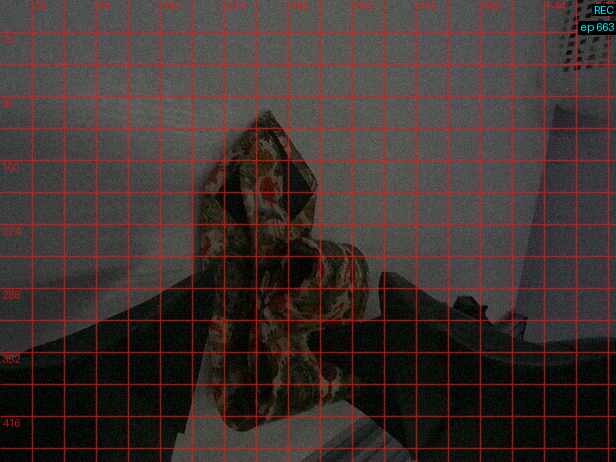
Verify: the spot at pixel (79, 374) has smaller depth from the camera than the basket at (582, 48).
Yes
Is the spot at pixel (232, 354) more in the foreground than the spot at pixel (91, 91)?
No
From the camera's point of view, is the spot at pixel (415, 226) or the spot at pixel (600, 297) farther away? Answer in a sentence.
As for the spot at pixel (600, 297) and the spot at pixel (415, 226), the farther away is the spot at pixel (600, 297).
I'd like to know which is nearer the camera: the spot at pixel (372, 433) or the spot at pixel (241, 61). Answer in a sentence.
Comparing how far the spot at pixel (372, 433) and the spot at pixel (241, 61) are from the camera, the nearer is the spot at pixel (241, 61).
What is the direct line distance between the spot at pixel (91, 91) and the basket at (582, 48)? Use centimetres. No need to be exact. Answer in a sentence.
The basket at (582, 48) lies at a distance from the spot at pixel (91, 91) of about 58 cm.
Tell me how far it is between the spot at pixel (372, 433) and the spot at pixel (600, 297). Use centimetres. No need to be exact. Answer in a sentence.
The distance separating the spot at pixel (372, 433) and the spot at pixel (600, 297) is roughly 56 cm.
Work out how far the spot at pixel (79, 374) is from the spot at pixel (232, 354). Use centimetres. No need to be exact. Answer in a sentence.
The vector from the spot at pixel (79, 374) to the spot at pixel (232, 354) has a length of 14 cm.
